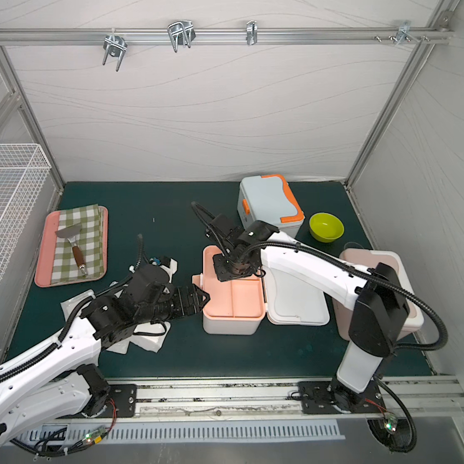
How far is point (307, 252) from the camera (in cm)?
54.4
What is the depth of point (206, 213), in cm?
76.5
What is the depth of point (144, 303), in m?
0.580
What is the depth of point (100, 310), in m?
0.549
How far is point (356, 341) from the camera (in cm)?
50.4
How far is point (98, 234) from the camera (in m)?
1.065
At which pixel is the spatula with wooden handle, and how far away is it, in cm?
(74, 229), 108.2 cm
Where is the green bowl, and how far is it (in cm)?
(324, 226), 108.6 cm
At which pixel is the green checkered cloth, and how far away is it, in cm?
(90, 240), 105.0 cm
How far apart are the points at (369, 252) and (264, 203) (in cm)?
32.6
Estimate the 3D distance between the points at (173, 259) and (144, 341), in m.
0.271
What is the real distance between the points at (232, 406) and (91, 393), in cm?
34.2
